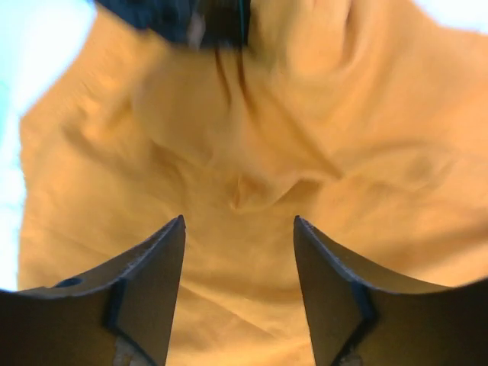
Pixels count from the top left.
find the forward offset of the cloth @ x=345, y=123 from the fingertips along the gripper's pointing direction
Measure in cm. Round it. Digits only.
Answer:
6
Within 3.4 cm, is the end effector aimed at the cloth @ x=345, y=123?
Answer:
No.
